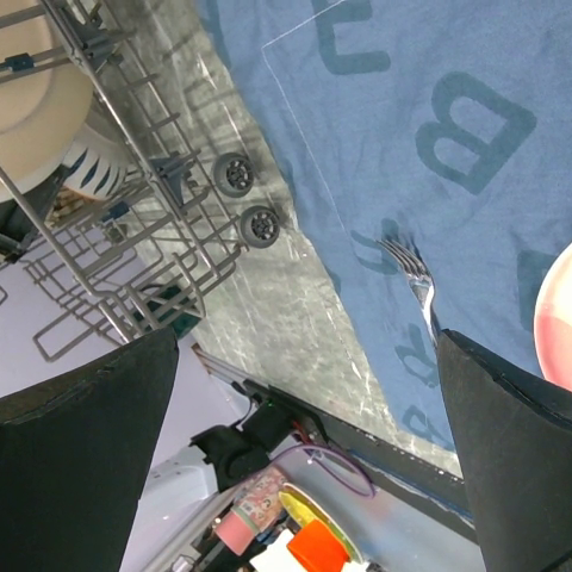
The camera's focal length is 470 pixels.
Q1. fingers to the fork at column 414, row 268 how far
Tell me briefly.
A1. From the fingertips, the distance to the fork at column 414, row 268 comes to 172 millimetres.

